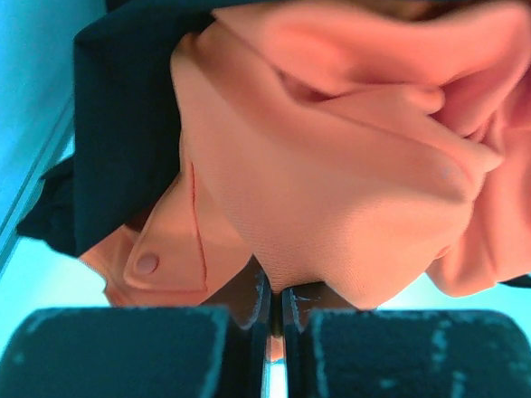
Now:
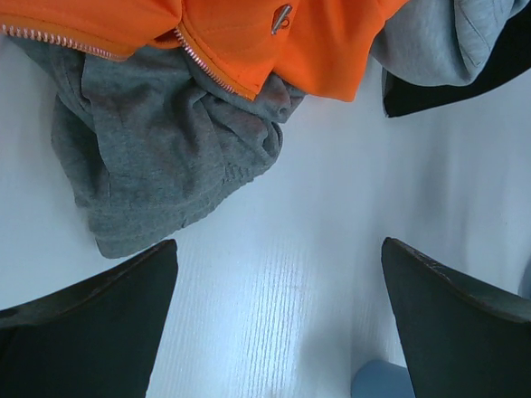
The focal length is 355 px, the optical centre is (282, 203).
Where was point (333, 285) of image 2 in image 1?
out of view
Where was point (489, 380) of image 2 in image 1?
on the gripper
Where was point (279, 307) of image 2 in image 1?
out of view
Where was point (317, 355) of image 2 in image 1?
out of view
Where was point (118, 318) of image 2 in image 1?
on the gripper
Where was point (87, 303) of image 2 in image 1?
on the gripper
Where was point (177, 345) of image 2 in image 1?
out of view
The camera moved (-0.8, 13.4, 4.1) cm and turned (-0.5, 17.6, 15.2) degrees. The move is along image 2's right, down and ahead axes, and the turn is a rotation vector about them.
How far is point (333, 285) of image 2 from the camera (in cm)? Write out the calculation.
Match in image 1: out of view, so can't triangulate
Depth ≈ 36.7 cm
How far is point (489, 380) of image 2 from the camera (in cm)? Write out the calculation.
Match in image 1: it moves with the camera, so can't triangulate
Depth ≈ 7.3 cm
